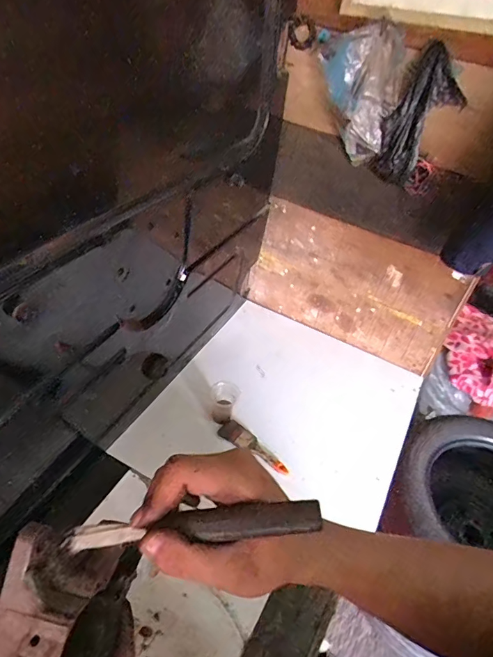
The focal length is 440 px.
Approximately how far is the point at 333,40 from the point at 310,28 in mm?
52

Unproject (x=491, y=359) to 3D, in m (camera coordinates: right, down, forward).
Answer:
(0.997, 0.126, 1.784)

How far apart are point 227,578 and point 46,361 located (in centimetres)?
72.8

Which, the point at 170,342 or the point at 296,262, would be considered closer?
the point at 170,342

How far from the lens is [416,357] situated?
116.9 centimetres

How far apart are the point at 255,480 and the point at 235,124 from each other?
98.8 centimetres

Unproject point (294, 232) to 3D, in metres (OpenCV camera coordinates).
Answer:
(0.124, -0.251, 1.144)

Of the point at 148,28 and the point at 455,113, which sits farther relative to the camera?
the point at 148,28

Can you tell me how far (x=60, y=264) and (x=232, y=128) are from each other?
54.6cm

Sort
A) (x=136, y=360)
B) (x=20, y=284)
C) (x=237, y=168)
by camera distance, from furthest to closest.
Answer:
(x=237, y=168) > (x=136, y=360) > (x=20, y=284)

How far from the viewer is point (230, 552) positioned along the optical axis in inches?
10.37

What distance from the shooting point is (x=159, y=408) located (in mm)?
1019

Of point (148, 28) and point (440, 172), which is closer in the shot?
point (440, 172)

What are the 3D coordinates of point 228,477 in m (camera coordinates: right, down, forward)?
(-0.011, 0.090, 0.266)

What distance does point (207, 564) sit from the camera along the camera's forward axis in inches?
10.13

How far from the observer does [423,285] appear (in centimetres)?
104.1

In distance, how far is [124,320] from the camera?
2.970ft

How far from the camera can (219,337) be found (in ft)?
4.016

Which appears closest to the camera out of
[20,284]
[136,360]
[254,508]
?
[254,508]

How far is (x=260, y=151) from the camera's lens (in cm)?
106.1

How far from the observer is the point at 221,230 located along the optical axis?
47.79 inches

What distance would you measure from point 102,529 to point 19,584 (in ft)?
0.183

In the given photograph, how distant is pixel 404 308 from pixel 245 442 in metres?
0.518
